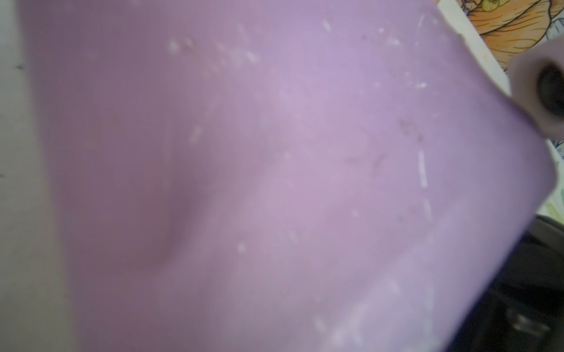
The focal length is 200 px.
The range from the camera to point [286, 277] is 9.1 centimetres.
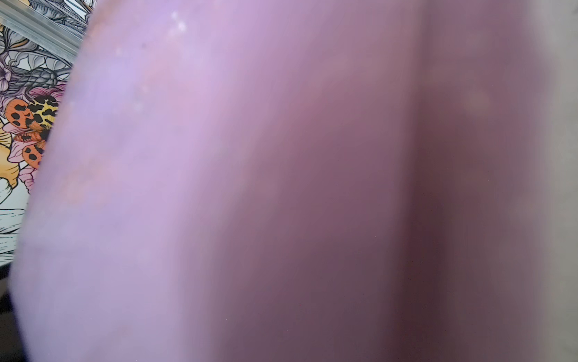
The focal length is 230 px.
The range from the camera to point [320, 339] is 9.1 centimetres.
